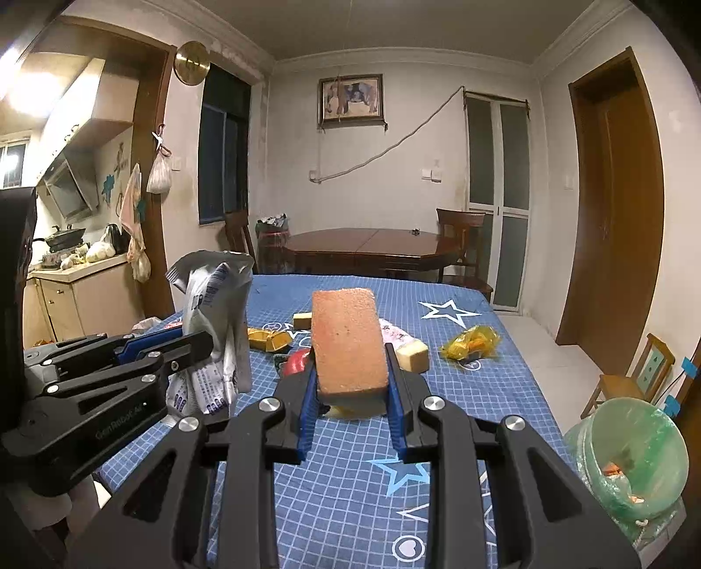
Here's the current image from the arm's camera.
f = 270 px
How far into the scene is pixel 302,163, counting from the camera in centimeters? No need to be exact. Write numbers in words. Two hundred twenty-four centimetres.
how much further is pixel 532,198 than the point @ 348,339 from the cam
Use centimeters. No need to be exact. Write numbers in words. One hundred seventy-nine centimetres.
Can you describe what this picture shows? Black gripper jaws hold an orange-brown block above a table with a blue checked cloth and small items on it, in a room with a dining table, wooden doors and a kitchen area to the left.
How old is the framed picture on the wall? The photo can't show how old the framed picture is.
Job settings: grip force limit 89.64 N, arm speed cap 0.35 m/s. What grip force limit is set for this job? 89.64 N
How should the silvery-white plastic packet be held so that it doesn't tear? Grip it gently, without sharp pulling.
